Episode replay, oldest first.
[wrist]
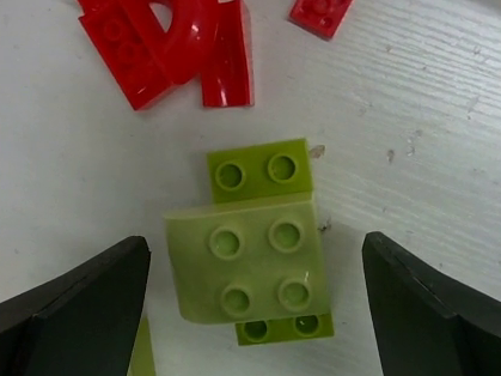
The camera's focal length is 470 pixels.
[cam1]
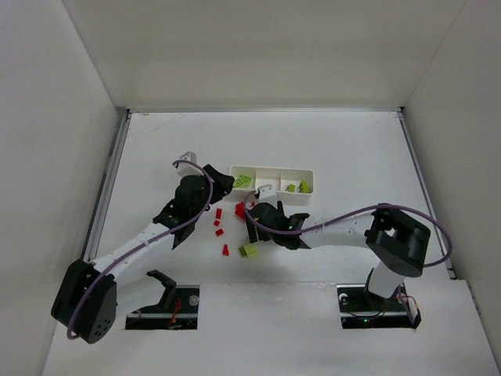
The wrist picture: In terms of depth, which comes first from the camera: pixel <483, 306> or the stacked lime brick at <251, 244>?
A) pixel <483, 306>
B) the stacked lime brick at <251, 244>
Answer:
A
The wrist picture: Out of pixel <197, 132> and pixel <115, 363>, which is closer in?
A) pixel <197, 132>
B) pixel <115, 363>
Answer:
B
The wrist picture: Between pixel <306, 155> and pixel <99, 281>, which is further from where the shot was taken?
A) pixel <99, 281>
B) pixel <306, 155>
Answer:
B
